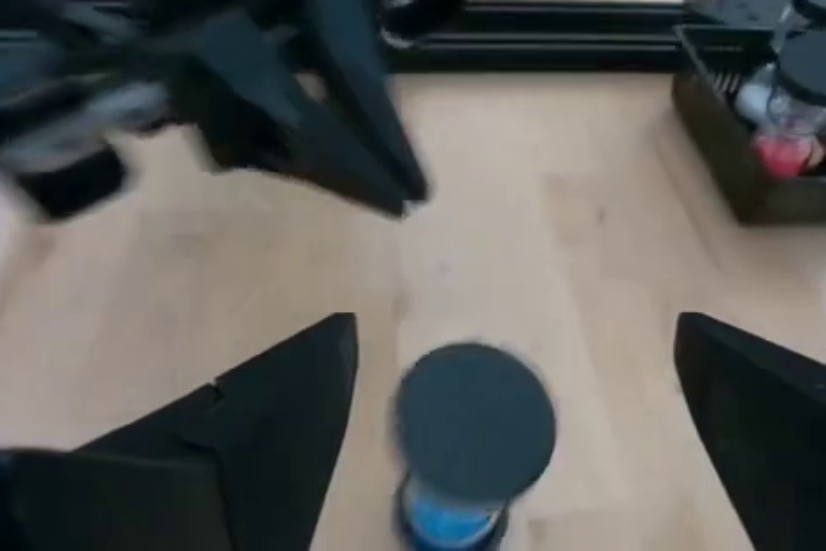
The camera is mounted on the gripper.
**Question:** Is the little sand timer seen at column 472, row 444 within 2 centimetres of the gripper's line of approach? Write 1 for yes and 0 for no.
**Answer:** 0

**Question:** Does the TCP fall short of the little sand timer seen at column 472, row 444 after 2.5 centimetres along its heading? Write 1 for yes and 0 for no.
**Answer:** 0

